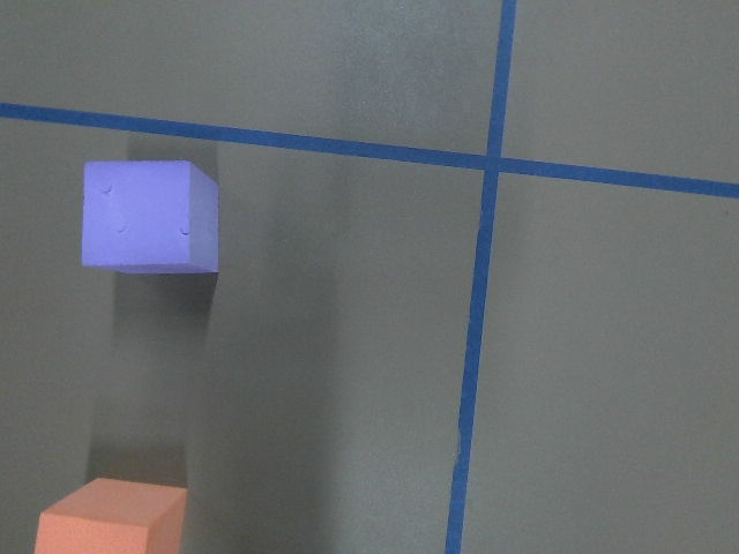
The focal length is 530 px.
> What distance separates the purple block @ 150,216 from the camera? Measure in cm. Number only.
30.5
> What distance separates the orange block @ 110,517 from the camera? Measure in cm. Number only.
29.6
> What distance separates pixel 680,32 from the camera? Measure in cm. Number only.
37.7
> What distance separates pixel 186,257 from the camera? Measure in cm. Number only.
30.3
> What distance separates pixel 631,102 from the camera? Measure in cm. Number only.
37.4
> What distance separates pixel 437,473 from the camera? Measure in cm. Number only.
35.7
